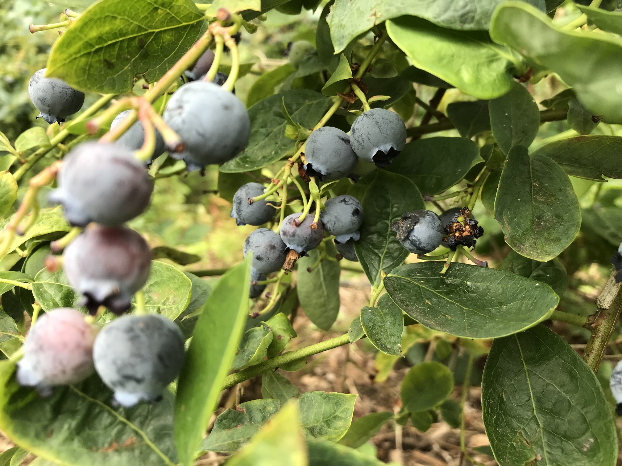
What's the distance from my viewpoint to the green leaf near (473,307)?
150 mm.
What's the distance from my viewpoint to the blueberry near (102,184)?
92 mm.
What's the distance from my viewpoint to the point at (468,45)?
139 mm.
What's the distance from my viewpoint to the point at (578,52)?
119 mm.
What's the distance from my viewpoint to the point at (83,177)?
92 mm.
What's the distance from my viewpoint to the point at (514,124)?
178 mm.
